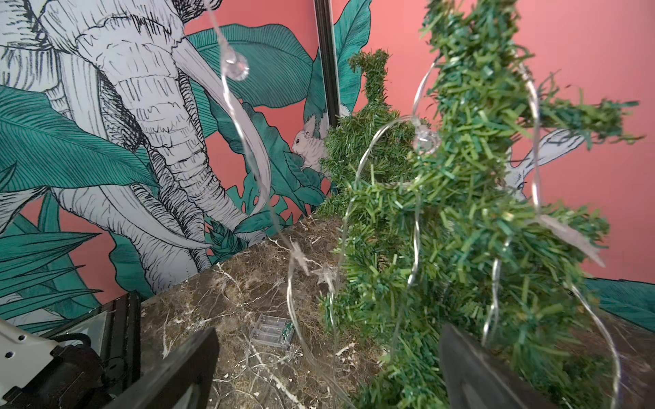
the surface at (x=449, y=91) camera range (meters) = 0.127
the surface at (x=464, y=388) depth estimate (meters) = 0.079
Distance (the surface at (x=453, y=301), the surface at (x=464, y=388)) (meters) = 0.120
viewer distance to the surface at (x=453, y=301) (meters) = 0.185
the surface at (x=299, y=338) distance from lens (meters) = 0.437
the surface at (x=207, y=73) camera depth (meters) = 0.554
viewer distance to the surface at (x=268, y=66) (meters) = 0.635
the surface at (x=354, y=388) depth value (meters) = 0.358
